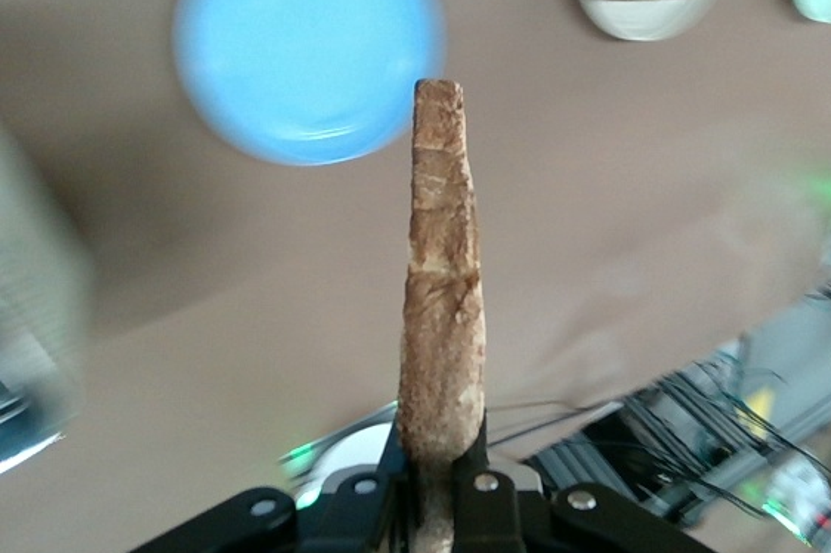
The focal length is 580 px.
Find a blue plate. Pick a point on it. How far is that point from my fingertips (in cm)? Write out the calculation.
Where the fingertips would meet: at (441, 440), depth ≈ 16.4 cm
Blue plate: at (311, 25), depth ≈ 47.8 cm
Forward = object depth - fingertip depth = 47.8 - 16.4 = 31.4 cm
Right of the fingertips ≈ -12.9 cm
Down from the fingertips ≈ -22.8 cm
Distance = √(forward² + right² + down²) = √(31.4² + (-12.9)² + (-22.8)²) = 40.9 cm
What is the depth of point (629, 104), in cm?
69.4
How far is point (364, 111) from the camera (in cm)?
53.1
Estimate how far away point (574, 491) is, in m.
0.111
